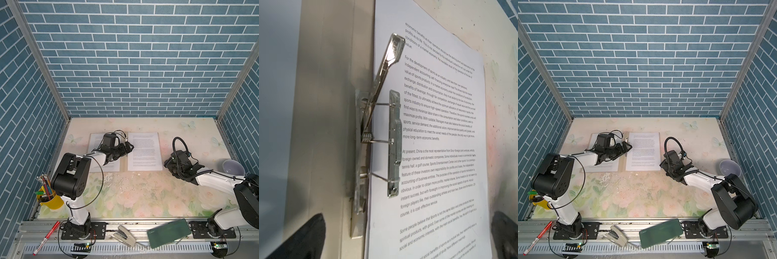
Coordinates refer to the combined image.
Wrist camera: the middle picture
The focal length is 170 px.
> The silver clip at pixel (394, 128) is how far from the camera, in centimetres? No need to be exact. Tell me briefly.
Maybe 12 centimetres.
